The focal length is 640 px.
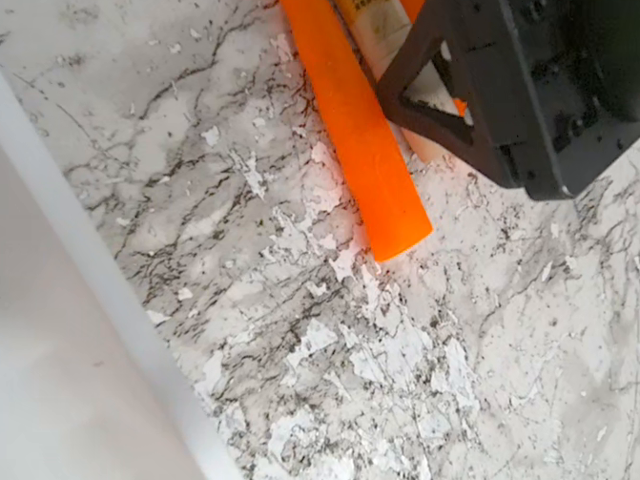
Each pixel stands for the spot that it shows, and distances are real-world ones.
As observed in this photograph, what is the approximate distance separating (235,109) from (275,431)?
11.5 cm

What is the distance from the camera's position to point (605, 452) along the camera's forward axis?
1.101ft

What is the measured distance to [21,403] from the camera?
0.645 feet

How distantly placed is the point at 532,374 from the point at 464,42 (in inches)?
7.52

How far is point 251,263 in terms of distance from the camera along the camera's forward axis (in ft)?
0.796

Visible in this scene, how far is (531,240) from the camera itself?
32.4 centimetres

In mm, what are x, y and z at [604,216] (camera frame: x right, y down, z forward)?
(163, -12, 359)

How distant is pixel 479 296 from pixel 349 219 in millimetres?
79

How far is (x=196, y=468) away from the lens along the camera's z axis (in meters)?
0.148

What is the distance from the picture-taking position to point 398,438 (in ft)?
0.878

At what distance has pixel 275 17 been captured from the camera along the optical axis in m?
0.261

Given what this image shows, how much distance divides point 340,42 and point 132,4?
0.080 metres

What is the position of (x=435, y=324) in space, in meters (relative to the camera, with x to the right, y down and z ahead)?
(0.053, 0.036, 0.285)

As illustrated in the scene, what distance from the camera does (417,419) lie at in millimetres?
274

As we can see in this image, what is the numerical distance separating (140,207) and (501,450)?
19.4 centimetres

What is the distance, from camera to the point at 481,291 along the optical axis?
0.302m

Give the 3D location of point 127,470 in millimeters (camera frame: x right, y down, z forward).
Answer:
(-62, 70, 210)
